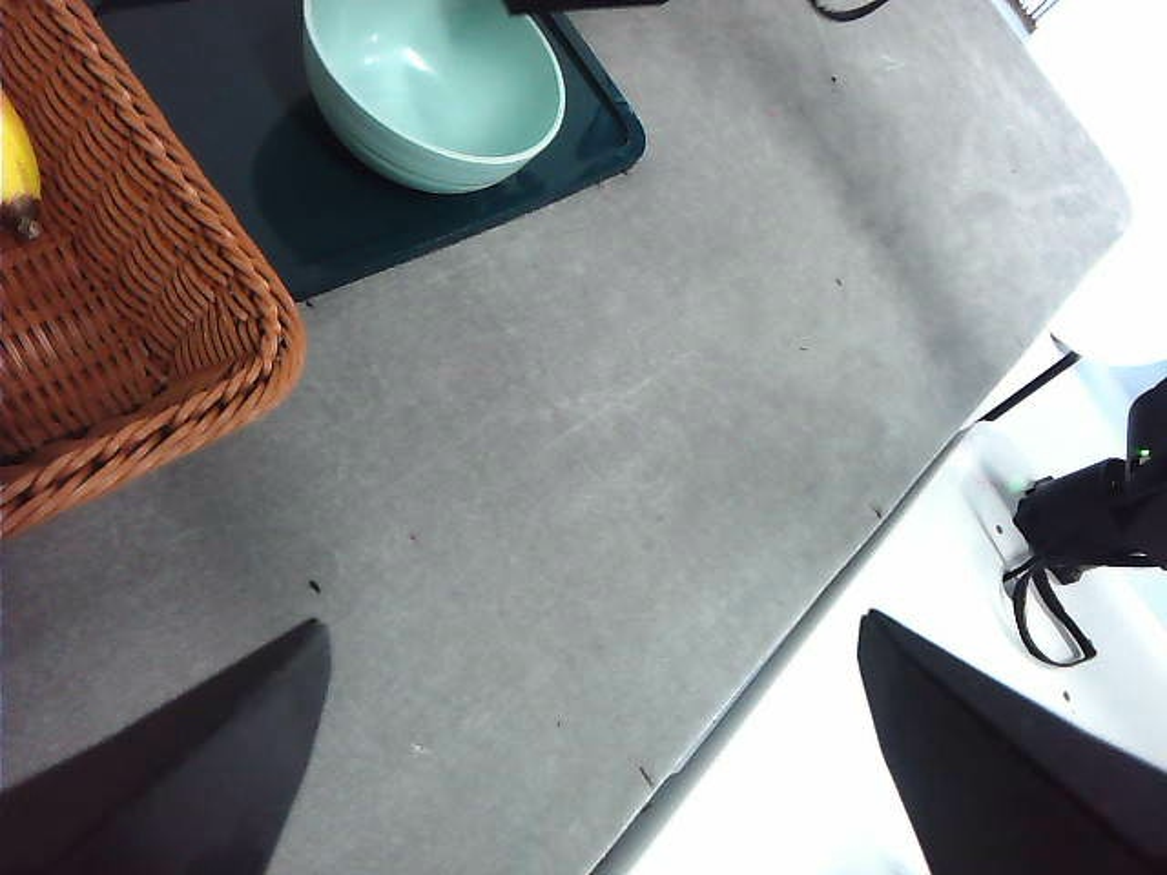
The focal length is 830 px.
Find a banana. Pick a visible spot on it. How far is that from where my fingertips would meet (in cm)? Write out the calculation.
Where the fingertips would meet: pixel (603, 637), depth ≈ 12.3 cm
Banana: pixel (19, 159), depth ≈ 27.2 cm
Ahead = object depth - fingertip depth = 27.2 - 12.3 = 14.9 cm
Right of the fingertips ≈ -19.1 cm
Down from the fingertips ≈ -12.1 cm
Distance = √(ahead² + right² + down²) = √(14.9² + (-19.1)² + (-12.1)²) = 27.1 cm
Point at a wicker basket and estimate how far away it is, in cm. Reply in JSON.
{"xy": [152, 332], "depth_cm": 30.3}
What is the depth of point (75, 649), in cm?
27.0
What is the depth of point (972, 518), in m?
0.529
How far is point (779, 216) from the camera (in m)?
0.549
